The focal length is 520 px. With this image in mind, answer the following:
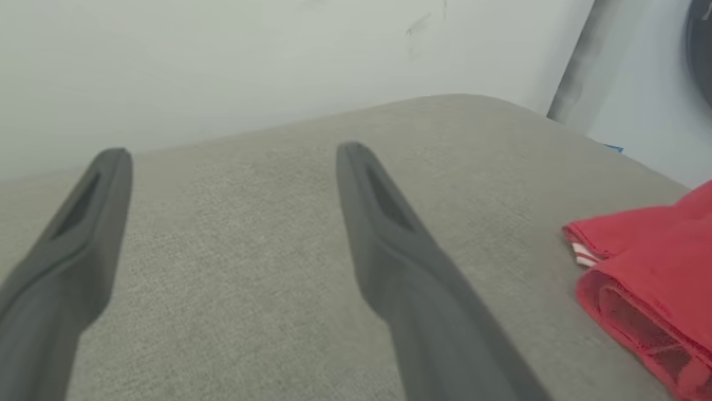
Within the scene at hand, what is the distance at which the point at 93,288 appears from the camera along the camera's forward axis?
77mm

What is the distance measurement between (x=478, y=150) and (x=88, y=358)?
1.228ft

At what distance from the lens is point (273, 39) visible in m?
0.63

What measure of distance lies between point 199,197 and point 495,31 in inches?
28.53

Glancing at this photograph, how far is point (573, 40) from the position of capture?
3.537 ft

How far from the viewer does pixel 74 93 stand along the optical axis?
49.3cm

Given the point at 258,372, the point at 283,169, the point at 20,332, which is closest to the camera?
the point at 20,332

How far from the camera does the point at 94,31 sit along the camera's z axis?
47.2 centimetres

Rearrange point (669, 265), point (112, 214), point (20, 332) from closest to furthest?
1. point (20, 332)
2. point (112, 214)
3. point (669, 265)

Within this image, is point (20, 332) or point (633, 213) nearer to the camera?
point (20, 332)

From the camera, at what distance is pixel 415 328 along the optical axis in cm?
7.5

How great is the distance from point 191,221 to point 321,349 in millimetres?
124

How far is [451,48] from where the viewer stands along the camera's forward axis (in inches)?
34.31

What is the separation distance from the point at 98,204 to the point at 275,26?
58.4cm

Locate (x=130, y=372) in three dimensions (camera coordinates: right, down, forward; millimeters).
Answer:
(-104, 80, 240)

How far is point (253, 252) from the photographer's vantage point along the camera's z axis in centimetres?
32.6

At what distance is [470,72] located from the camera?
941mm

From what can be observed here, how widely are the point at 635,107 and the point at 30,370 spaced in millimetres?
1099

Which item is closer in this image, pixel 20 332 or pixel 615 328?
pixel 20 332

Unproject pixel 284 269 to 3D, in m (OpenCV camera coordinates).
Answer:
(-0.043, 0.041, 0.319)

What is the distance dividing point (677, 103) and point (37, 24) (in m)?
1.02

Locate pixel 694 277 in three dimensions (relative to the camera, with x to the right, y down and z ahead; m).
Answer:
(0.191, 0.042, 0.340)

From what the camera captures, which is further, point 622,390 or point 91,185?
point 622,390
